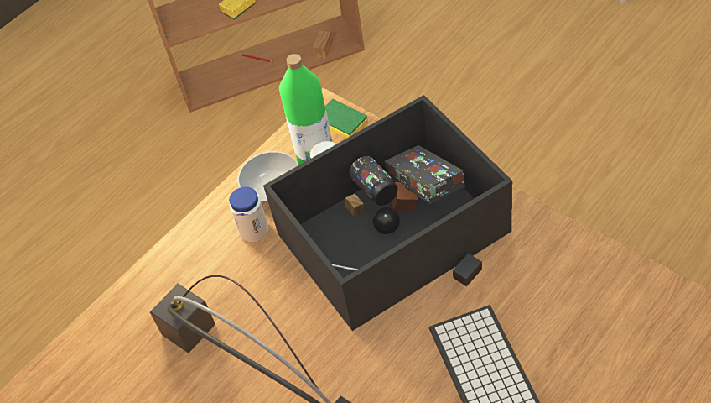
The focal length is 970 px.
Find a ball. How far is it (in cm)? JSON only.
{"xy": [386, 221], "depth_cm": 202.7}
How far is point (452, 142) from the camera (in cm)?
204.6
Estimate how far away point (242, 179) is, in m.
2.175
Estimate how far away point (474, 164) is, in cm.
200.0
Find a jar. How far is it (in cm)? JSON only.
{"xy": [248, 214], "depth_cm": 202.0}
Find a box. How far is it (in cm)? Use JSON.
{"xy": [425, 174], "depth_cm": 198.5}
